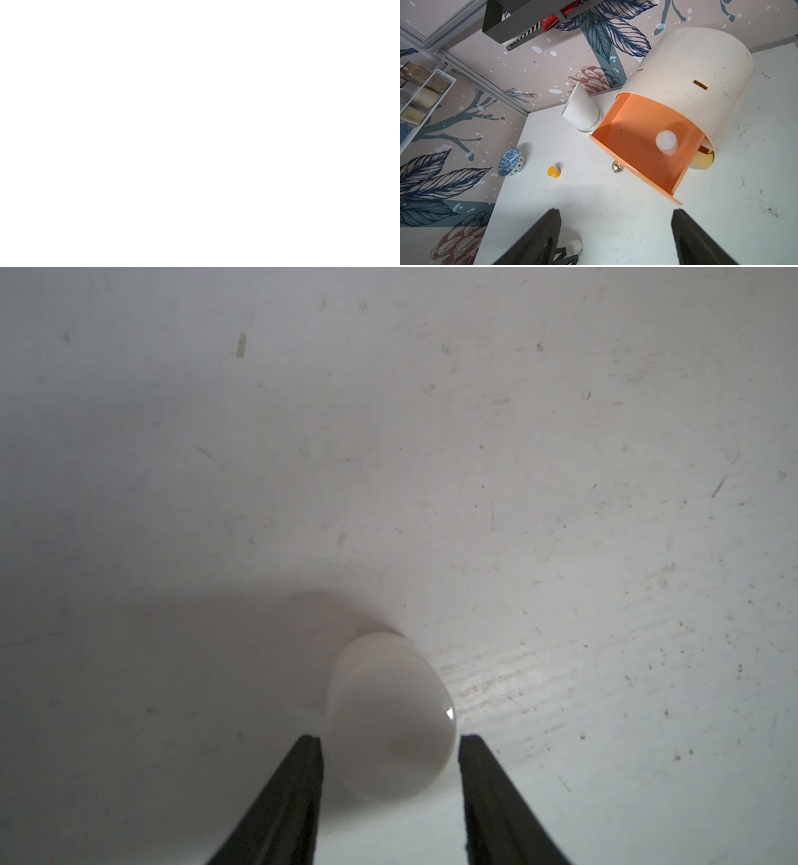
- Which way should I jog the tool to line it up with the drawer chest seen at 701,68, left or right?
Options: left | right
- right
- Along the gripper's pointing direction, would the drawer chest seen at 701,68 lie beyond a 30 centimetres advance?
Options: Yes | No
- No
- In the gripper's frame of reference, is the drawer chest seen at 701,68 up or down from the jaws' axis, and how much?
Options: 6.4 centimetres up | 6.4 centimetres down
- 6.4 centimetres up
